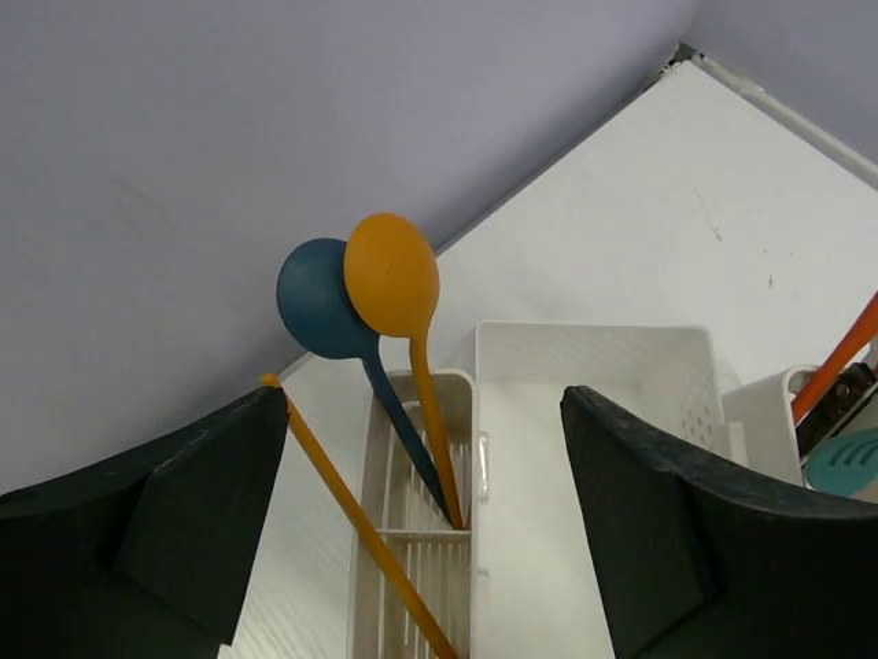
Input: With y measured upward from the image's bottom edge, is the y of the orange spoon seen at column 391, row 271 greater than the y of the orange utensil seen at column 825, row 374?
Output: Yes
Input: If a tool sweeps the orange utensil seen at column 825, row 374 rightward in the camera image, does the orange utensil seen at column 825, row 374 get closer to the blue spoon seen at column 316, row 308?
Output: No
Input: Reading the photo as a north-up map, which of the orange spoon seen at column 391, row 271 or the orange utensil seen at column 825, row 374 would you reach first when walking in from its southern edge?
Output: The orange utensil
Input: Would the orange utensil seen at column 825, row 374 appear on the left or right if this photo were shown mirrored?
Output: Left
